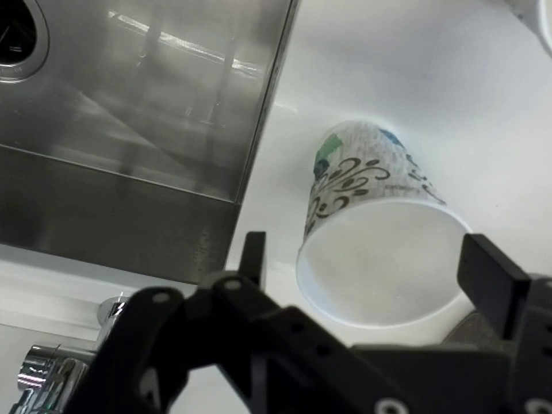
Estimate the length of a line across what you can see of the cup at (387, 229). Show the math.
Actual span ≈ 10.3 cm
Opposite edges: (370, 327), (402, 145)
Apparent span = √((402 − 370)² + (327 − 145)²) = 185 px
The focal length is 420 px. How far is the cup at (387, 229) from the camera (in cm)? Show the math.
Depth = focal length × actual span / apparent span = 420 × 10.3 / 185 = 23.4 cm
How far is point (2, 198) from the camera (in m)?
0.437
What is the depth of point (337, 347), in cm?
8.7
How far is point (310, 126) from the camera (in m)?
0.287
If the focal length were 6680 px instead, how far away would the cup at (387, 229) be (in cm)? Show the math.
Depth = focal length × actual span / apparent span = 6680 × 10.3 / 185 = 371.9 cm
